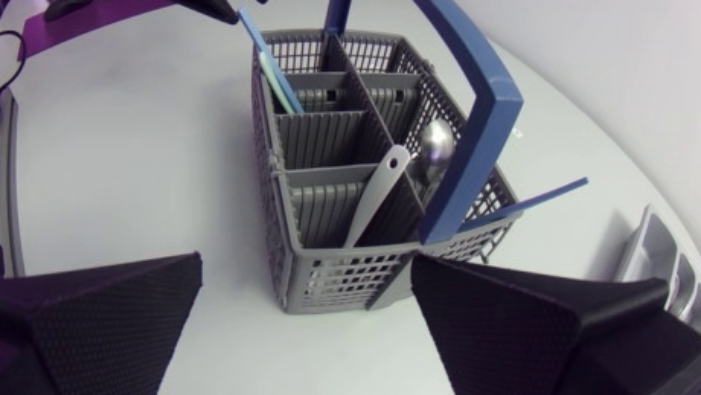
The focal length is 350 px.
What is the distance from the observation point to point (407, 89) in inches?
11.66

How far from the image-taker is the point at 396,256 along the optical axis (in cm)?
19.1

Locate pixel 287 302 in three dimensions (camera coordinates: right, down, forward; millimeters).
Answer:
(-42, 73, 229)

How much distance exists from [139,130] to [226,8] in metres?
0.20

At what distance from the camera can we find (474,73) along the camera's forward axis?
121 mm

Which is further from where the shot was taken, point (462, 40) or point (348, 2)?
point (348, 2)

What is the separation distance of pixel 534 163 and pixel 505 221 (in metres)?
0.28

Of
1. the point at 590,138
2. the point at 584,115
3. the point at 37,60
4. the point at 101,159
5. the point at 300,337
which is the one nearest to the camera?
the point at 300,337

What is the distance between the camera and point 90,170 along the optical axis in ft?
0.94

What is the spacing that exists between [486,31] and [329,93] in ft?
1.97

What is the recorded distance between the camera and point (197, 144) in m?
0.34

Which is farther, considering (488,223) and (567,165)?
(567,165)

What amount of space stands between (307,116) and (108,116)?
0.28m

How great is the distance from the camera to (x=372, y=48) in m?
0.32

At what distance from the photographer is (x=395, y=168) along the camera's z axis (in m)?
0.20

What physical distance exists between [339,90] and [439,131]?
10.3cm

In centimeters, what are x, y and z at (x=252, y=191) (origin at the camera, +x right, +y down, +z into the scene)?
(-9.2, -0.5, 31.8)

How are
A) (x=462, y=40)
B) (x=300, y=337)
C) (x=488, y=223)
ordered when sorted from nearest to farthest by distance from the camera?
(x=462, y=40)
(x=488, y=223)
(x=300, y=337)

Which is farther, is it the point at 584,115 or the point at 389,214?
the point at 584,115

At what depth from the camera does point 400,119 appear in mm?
313

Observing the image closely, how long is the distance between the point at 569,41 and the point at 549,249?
46.9cm

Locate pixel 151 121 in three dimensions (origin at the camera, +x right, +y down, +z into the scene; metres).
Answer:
(-0.228, -0.086, 0.345)

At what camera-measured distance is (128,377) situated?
2.12 inches
